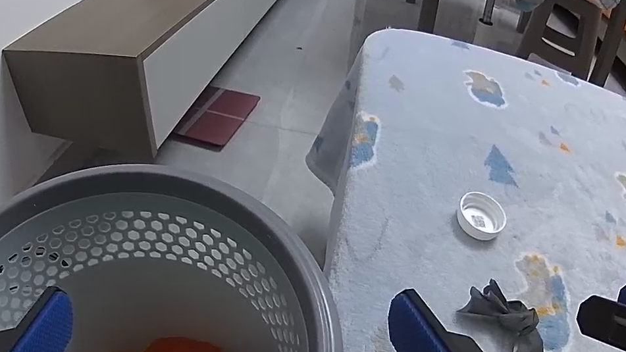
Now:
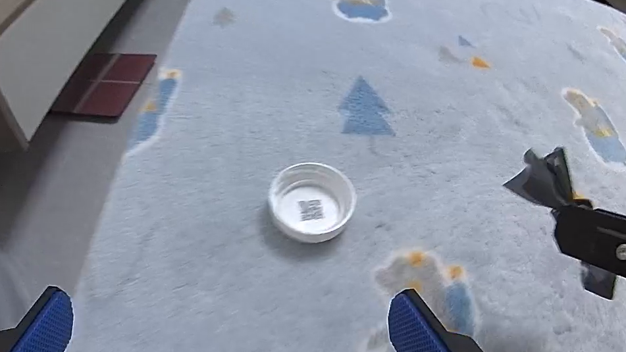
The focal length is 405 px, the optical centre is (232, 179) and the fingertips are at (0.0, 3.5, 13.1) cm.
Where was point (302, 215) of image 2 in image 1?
[475, 224]
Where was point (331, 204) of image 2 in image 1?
[488, 220]
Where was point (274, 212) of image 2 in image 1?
[464, 218]
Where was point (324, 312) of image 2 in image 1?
[492, 280]
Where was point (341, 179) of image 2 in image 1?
[497, 206]
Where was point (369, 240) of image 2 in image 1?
[510, 244]
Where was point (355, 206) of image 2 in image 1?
[505, 223]
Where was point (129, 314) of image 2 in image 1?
[382, 270]
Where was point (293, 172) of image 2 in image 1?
[470, 197]
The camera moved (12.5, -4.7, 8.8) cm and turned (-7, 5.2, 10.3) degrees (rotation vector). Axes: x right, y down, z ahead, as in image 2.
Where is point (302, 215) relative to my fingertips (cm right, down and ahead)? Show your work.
In image 1: (475, 224)
Lens distortion: too large to triangulate
Depth by eye ≈ 19.0 cm
Right of the camera = (x − centre x) × depth / focal length = (302 − 232) × 19.0 / 405 = 3.3 cm
Down from the camera = (y − centre y) × depth / focal length = (215 − 179) × 19.0 / 405 = 1.7 cm
Offset = (right, down, depth) − fingertips = (3.3, 1.7, 19.0) − (0.0, 3.5, 13.1) = (3.3, -1.8, 5.9) cm
If I closed now, would that point be between the fingertips? no
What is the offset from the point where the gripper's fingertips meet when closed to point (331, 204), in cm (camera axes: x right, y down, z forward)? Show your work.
In image 1: (488, 220)
Lens distortion: too large to triangulate
Depth by eye ≈ 19.3 cm
Right of the camera = (x − centre x) × depth / focal length = (331 − 232) × 19.3 / 405 = 4.7 cm
Down from the camera = (y − centre y) × depth / focal length = (204 − 179) × 19.3 / 405 = 1.2 cm
Offset = (right, down, depth) − fingertips = (4.7, 1.2, 19.3) − (0.0, 3.5, 13.1) = (4.7, -2.3, 6.2) cm
If I closed now, would that point be between the fingertips? no
